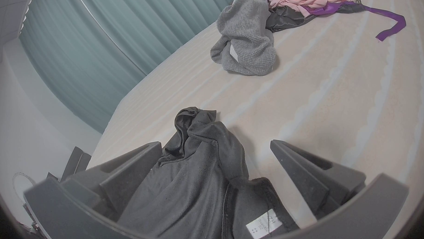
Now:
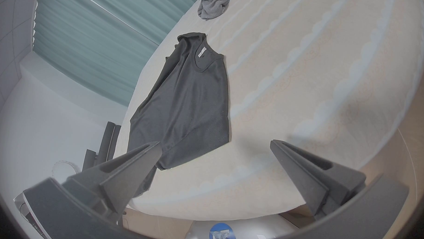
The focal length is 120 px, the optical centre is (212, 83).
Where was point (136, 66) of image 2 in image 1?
[117, 92]
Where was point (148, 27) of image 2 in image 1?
[138, 52]
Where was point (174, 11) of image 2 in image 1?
[171, 40]
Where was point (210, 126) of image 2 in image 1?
out of view
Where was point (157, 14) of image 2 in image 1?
[151, 39]
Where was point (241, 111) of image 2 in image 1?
out of view
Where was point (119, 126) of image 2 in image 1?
[88, 156]
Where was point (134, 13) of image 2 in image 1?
[126, 33]
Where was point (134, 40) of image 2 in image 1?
[120, 63]
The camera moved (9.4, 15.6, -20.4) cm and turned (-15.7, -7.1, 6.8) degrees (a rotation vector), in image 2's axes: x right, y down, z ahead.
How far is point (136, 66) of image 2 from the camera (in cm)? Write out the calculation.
Match in image 1: (117, 92)
Lens distortion: too large to triangulate
Depth ~ 175.4 cm
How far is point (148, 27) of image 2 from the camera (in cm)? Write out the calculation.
Match in image 1: (138, 52)
Lens distortion: too large to triangulate
Depth ~ 143.5 cm
